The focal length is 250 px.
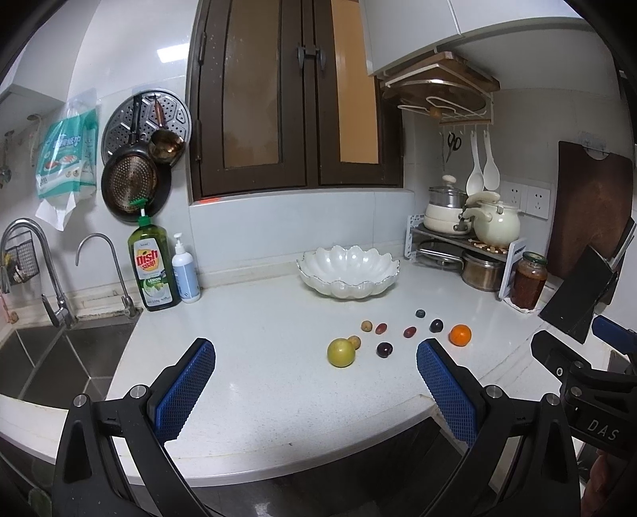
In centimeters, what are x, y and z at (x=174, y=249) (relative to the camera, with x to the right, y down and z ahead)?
(-40.1, -6.0, 61.6)

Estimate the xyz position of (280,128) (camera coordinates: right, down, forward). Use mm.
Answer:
(-111, -454, 685)

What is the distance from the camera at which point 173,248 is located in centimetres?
61.9

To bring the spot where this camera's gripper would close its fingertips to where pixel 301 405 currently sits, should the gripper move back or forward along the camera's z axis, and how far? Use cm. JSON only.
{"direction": "forward", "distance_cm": 19.0}

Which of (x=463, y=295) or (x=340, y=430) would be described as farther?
(x=463, y=295)

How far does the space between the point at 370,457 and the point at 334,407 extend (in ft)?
0.345

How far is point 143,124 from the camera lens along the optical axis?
461 millimetres

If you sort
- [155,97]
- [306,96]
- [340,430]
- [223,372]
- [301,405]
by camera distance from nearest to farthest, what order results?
[340,430] → [301,405] → [223,372] → [155,97] → [306,96]

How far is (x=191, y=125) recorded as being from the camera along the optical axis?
521mm

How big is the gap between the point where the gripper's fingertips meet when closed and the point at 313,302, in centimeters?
47.7

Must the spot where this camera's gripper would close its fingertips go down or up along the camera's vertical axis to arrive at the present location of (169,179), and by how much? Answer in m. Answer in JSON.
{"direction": "up", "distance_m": 0.285}

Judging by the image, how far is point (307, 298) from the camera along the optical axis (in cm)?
62.6

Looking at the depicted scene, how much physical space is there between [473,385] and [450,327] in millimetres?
474

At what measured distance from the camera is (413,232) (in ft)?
2.665

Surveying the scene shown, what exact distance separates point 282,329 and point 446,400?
1.471ft

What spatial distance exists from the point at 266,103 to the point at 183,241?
504mm

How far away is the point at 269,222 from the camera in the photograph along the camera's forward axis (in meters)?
0.711

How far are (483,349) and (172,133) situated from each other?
34.86 inches

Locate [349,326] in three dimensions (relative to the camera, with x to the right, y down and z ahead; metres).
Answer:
(0.072, 0.119, 0.509)

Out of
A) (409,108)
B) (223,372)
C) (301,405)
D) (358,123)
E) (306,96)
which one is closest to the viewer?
(301,405)

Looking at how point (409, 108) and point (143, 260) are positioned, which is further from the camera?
point (409, 108)

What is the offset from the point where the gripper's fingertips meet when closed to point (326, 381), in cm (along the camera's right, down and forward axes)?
(1.8, 14.4, 23.5)

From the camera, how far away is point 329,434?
0.271 metres

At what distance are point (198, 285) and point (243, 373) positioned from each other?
1.327 ft

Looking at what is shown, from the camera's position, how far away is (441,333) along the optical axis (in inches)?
18.10

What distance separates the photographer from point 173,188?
574 millimetres

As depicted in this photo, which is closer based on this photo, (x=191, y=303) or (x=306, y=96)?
(x=191, y=303)
